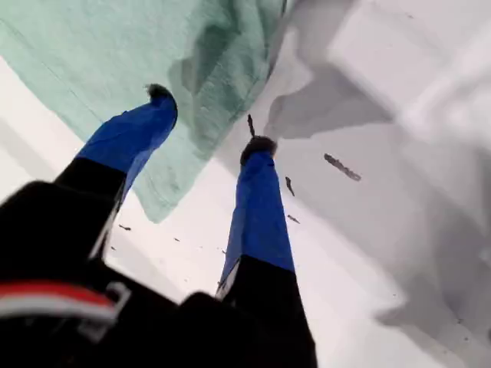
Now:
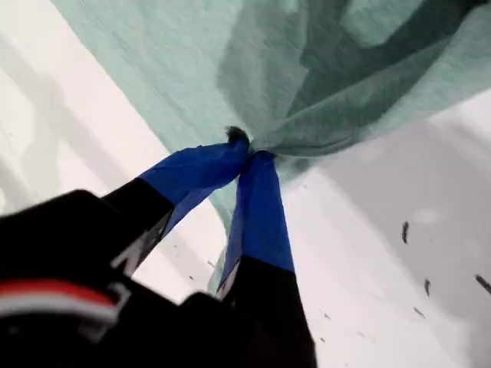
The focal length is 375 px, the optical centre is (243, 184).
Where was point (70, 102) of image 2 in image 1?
out of view
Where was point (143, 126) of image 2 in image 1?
[29, 97]
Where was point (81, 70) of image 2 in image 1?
out of view
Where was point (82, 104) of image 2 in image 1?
out of view
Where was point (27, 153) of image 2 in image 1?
out of view
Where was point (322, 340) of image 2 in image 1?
hidden
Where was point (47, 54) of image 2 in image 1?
out of view
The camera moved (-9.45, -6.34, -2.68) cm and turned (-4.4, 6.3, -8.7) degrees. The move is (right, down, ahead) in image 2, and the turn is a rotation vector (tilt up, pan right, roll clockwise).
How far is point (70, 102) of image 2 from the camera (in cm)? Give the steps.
Match in image 1: out of view, so can't triangulate
Estimated depth ≈ 30.0 cm
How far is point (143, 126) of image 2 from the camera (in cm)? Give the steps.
Match in image 1: (29, 97)
Lens distortion: small
With the camera's turn undone = (29, 97) rotated by (4.4, -6.3, 8.7) degrees = (-16, 20)
Parallax in x = -16 - 143 = -159 px
Pixels from centre = -16 - 243 = -259 px
Depth = (focal length · move right - pixels from centre · move ahead) / parallax = (375 · (-9.45) - (-259) · (-2.68)) / (-159) = (-3543.75 - 694.12) / (-159) = -4237.87 / (-159) = 26.7 cm
